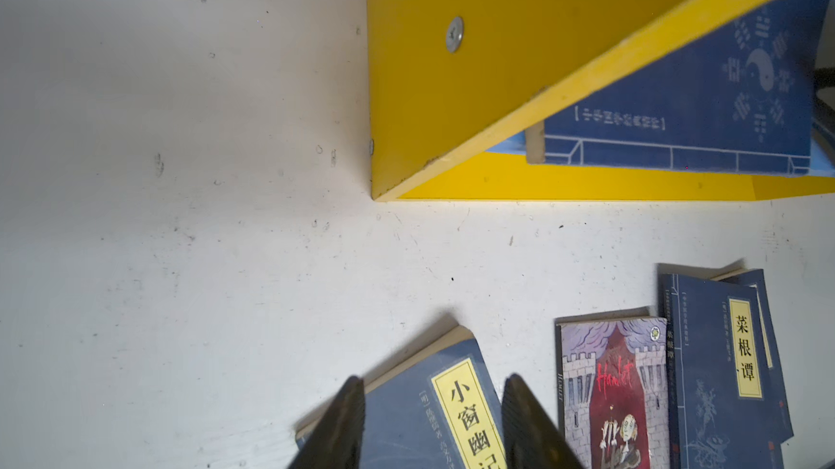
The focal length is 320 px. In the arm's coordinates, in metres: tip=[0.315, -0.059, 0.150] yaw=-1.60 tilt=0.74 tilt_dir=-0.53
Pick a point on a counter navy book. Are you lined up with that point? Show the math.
Counter navy book: at (711, 109)
Spot straight below the gripper: (347, 321)
Error right in the picture: about 0.124 m
Error up in the picture: about 0.096 m
Picture right, in the arm's axes = (cos(yaw), sin(yaw)) = (cos(-1.60), sin(-1.60)) = (-0.029, -1.000)
Picture up, in the arm's axes = (-sin(yaw), cos(yaw)) = (1.000, -0.029)
Move = error right * picture right + error up * picture up = 0.124 * (-0.029, -1.000) + 0.096 * (1.000, -0.029) = (0.092, -0.127) m
New position = tip + move = (0.315, -0.059) + (0.092, -0.127) = (0.407, -0.186) m
Distance to move = sqrt(0.092^2 + (-0.127)^2) = 0.157 m
Lined up (within 0.02 m)? 0.157 >= 0.02, so no
